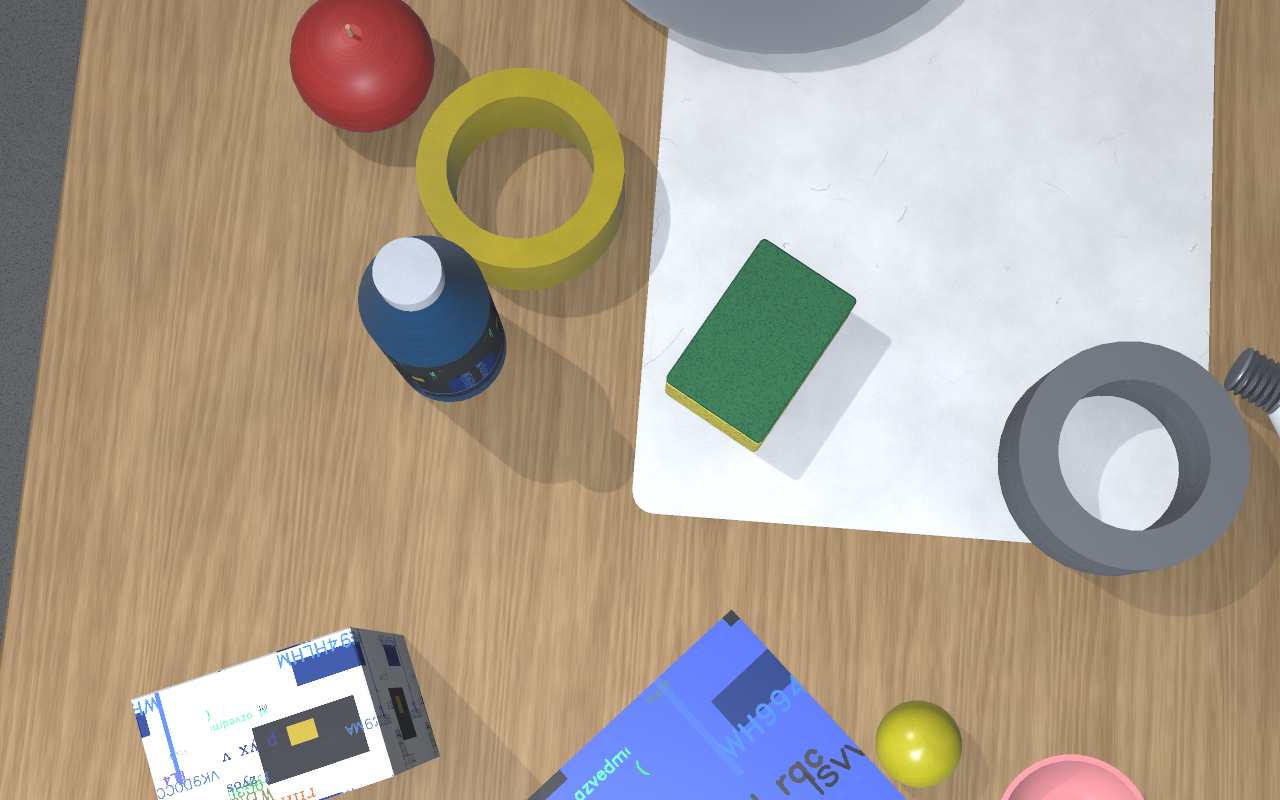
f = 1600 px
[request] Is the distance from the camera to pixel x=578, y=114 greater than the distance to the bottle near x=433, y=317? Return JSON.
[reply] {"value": true}
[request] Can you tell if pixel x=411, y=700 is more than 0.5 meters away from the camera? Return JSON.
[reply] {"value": true}
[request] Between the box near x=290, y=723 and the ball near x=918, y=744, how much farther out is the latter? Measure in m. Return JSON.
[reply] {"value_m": 0.112}
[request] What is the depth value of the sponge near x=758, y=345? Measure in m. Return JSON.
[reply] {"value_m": 0.815}
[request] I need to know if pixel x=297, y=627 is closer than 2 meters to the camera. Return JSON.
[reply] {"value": true}
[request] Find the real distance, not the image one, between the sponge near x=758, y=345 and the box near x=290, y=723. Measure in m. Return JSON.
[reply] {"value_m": 0.301}
